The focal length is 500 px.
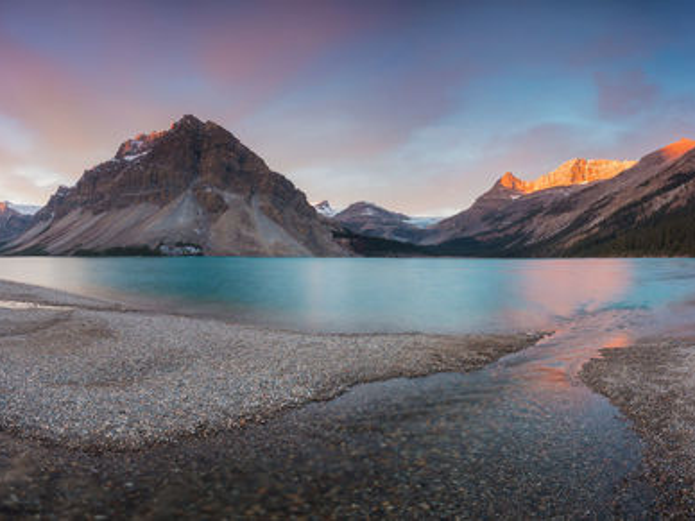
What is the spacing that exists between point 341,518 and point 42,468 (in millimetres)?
6555

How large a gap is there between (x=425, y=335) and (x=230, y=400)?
15301mm

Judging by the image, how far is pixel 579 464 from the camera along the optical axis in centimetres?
1100

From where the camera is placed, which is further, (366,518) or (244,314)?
(244,314)

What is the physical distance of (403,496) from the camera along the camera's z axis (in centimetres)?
969

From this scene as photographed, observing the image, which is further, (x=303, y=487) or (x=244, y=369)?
(x=244, y=369)

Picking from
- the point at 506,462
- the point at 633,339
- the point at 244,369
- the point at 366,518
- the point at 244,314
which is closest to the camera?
the point at 366,518

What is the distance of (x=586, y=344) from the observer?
26.0m

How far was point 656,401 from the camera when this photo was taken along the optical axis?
1512 centimetres

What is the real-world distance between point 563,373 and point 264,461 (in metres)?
13.4

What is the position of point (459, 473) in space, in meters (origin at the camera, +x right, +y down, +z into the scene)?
(2.43, 4.63, 10.71)

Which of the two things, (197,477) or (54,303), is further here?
(54,303)

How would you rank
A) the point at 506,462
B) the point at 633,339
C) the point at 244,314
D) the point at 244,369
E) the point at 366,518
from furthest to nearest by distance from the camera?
1. the point at 244,314
2. the point at 633,339
3. the point at 244,369
4. the point at 506,462
5. the point at 366,518

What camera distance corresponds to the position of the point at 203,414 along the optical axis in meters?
14.0

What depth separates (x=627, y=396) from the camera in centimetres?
1586

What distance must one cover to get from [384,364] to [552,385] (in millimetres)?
6514

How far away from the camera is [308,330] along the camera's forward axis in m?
31.1

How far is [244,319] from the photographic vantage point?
36680 millimetres

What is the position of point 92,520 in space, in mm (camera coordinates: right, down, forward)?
(-4468, 4563, 8709)

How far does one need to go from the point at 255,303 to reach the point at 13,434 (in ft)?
124

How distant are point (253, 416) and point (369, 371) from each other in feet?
21.1

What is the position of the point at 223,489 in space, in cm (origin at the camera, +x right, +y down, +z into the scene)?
(-249, 461, 994)

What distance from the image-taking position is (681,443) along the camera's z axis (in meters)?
11.9
